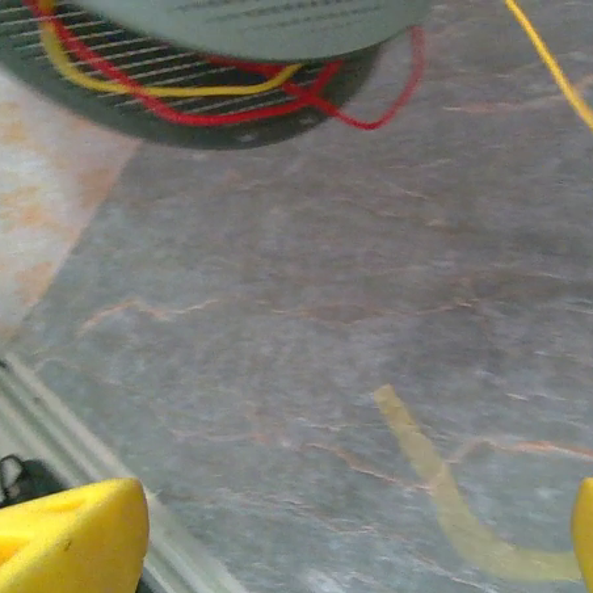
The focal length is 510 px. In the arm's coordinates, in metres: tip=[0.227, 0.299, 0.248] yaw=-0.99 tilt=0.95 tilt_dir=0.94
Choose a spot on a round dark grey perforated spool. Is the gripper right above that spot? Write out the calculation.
Round dark grey perforated spool: at (1, 25)
Spot straight below the gripper: (544, 524)
Error right in the picture ≈ -0.118 m
Error up in the picture ≈ 0.155 m
Picture right, in the arm's axes = (cos(yaw), sin(yaw)) = (cos(-0.99), sin(-0.99)) = (0.549, -0.836)
Picture up, in the arm's axes = (-sin(yaw), cos(yaw)) = (0.836, 0.549)
Move = error right × picture right + error up × picture up = -0.118 × (0.549, -0.836) + 0.155 × (0.836, 0.549) = (0.065, 0.184) m
New position = tip + move = (0.227, 0.299) + (0.065, 0.184) = (0.292, 0.483) m
Length of the move = √(0.065² + 0.184²) = 0.195 m
Lined up (within 0.02 m)? 0.195 ≥ 0.02, so no
